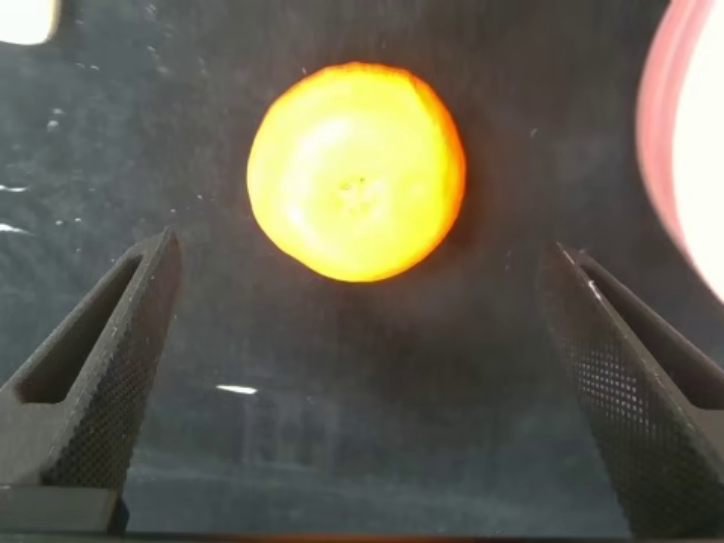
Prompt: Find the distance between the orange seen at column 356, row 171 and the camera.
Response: 14.9 cm

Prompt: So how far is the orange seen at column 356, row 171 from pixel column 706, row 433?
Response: 10.5 cm

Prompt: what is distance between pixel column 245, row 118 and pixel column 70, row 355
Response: 13.1 cm

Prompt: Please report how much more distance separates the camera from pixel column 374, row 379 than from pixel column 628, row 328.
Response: 14.6 cm

